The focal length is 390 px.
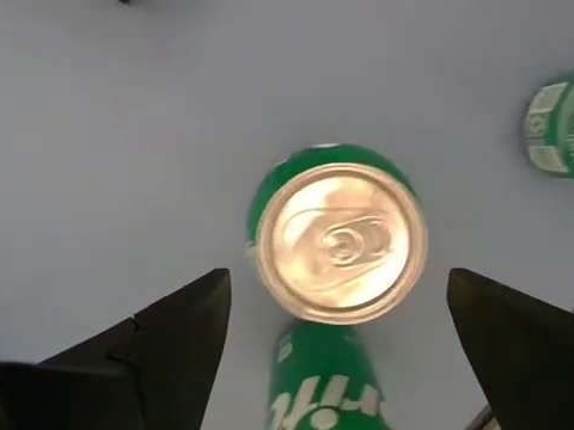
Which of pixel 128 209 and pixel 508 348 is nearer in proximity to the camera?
pixel 508 348

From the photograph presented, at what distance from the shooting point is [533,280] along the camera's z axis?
0.825 ft

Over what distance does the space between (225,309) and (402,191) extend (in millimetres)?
61

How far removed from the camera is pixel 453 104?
0.227 metres

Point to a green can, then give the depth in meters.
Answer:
(336,233), 0.115 meters

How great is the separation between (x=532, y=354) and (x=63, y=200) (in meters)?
0.238

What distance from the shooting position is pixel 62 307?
0.241 meters

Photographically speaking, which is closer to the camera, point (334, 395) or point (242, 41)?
point (334, 395)

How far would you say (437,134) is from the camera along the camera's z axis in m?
0.230

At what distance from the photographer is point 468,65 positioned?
222 millimetres

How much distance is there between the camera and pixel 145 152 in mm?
224

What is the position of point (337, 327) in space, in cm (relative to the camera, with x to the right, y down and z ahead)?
(3.2, 7.0, 23.7)

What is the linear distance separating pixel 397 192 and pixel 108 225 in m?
0.182

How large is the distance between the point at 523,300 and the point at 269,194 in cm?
7.3

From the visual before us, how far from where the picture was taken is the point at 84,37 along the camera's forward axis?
0.688 ft

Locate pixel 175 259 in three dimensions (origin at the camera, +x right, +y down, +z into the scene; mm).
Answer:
(-68, 27, 239)

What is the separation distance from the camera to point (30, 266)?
235mm

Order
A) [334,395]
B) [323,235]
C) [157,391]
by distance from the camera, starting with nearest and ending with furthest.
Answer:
[157,391]
[323,235]
[334,395]
